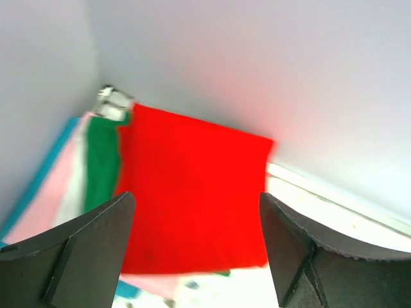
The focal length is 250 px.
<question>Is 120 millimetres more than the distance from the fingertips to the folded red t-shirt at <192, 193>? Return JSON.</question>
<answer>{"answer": false}</answer>
